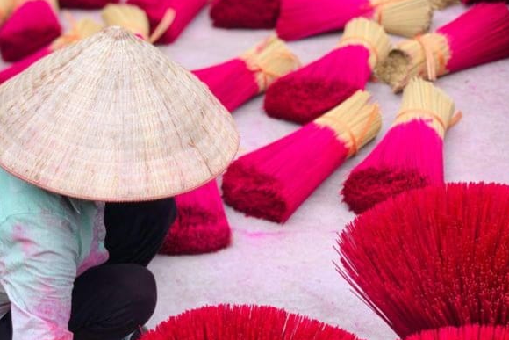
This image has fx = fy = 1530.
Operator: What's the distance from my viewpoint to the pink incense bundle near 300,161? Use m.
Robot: 2.90
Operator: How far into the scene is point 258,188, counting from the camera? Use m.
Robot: 2.86
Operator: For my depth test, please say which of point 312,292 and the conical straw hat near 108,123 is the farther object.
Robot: point 312,292
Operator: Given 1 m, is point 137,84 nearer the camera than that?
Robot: No.
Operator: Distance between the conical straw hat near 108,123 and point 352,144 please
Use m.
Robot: 0.95
